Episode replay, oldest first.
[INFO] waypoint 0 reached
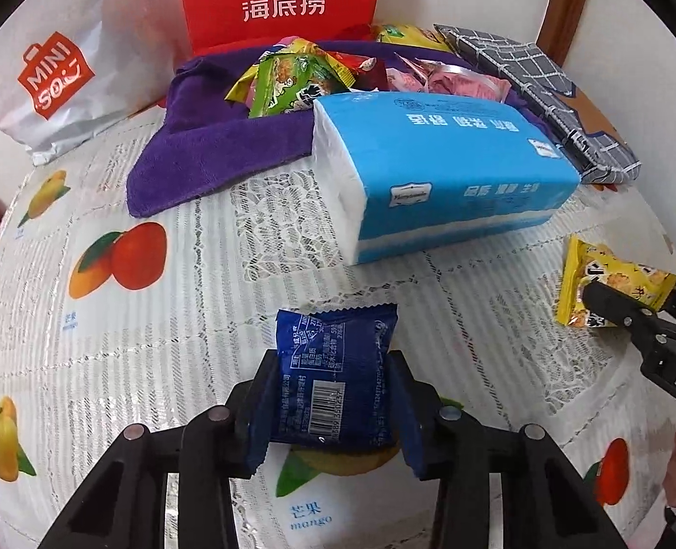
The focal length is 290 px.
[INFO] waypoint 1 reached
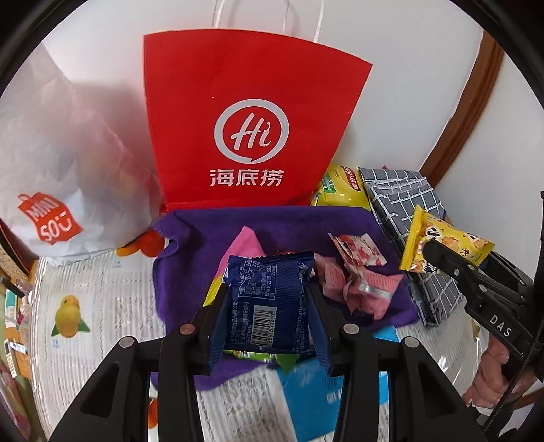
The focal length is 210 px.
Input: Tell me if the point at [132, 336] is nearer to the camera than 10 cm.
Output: no
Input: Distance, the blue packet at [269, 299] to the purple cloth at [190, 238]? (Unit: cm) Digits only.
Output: 20.0
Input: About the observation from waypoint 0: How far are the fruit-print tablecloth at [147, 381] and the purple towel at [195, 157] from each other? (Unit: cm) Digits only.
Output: 13.1
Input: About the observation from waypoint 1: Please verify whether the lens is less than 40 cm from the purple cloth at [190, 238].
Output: yes
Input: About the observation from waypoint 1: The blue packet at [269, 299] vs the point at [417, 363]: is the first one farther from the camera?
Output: yes
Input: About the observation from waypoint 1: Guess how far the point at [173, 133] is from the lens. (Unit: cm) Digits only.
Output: 18.5
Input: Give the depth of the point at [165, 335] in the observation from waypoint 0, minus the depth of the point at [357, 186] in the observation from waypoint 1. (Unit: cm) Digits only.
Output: -25.6
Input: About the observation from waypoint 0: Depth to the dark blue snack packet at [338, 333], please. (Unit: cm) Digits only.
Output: 11.0
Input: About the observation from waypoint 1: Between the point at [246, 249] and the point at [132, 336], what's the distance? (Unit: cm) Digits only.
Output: 18.1
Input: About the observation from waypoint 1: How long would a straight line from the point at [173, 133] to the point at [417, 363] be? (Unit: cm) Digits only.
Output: 25.4
